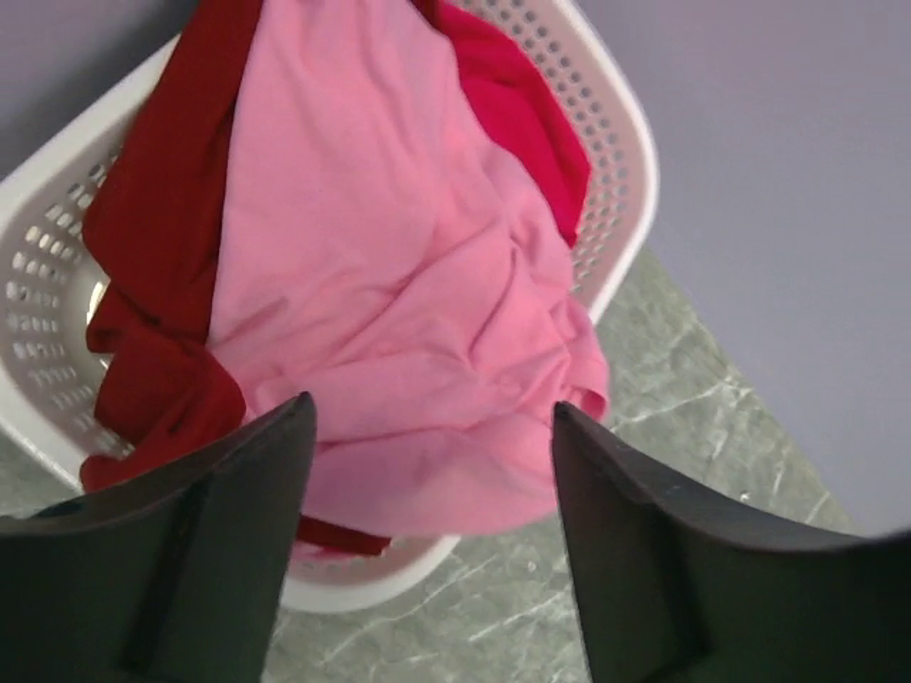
Query: Relative to the TCP, is the white basket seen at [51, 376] off to the right?
Result: Nope
Query: From the tips of the fingers, how far forward along the approach axis is the white basket? (in cm) Leave out the unit.
Result: 5.2
